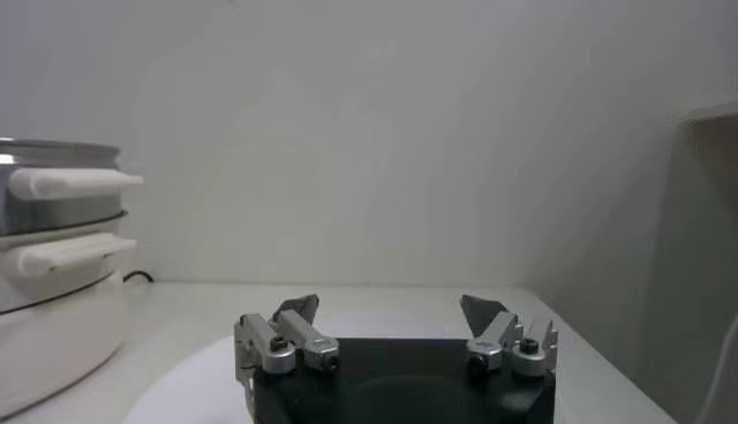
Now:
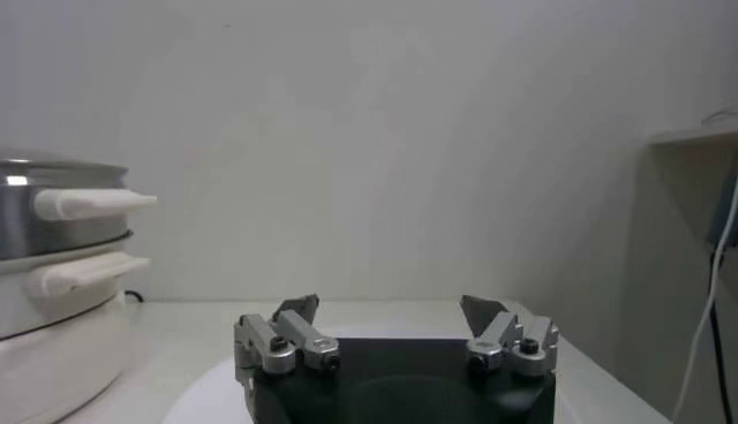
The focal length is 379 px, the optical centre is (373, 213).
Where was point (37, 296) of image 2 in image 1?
[15, 276]
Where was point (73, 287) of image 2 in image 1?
[52, 268]
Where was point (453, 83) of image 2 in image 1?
[465, 57]
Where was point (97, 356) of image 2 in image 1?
[86, 336]
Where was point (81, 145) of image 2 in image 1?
[90, 127]
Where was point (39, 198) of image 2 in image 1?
[14, 177]
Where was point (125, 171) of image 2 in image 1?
[116, 150]
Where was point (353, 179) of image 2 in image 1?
[358, 160]
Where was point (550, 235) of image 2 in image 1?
[569, 221]
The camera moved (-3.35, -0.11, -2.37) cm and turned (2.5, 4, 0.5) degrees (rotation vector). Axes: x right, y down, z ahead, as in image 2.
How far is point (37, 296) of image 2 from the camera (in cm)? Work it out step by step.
In image 1: (15, 276)
Lens distortion: small
Corrected for the turn = (15, 276) rotated by (-2.5, -4, -0.5) degrees = (-42, 302)
Parallax in x = -42 - 37 = -79 px
Pixels from centre = -42 - 373 = -415 px
Depth = (focal length * move right - pixels from centre * move ahead) / parallax = (379 * (-3.35) - (-415) * (-2.37)) / (-79) = (-1269.65 - 983.55) / (-79) = -2253.2 / (-79) = 28.5 cm
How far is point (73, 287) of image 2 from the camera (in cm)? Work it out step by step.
In image 1: (52, 268)
Lens distortion: small
Corrected for the turn = (52, 268) rotated by (-2.5, -4, -0.5) degrees = (1, 292)
Parallax in x = 1 - 73 = -72 px
Pixels from centre = 1 - 373 = -372 px
Depth = (focal length * move right - pixels from centre * move ahead) / parallax = (379 * (-3.35) - (-372) * (-2.37)) / (-72) = (-1269.65 - 881.64) / (-72) = -2151.29 / (-72) = 29.9 cm
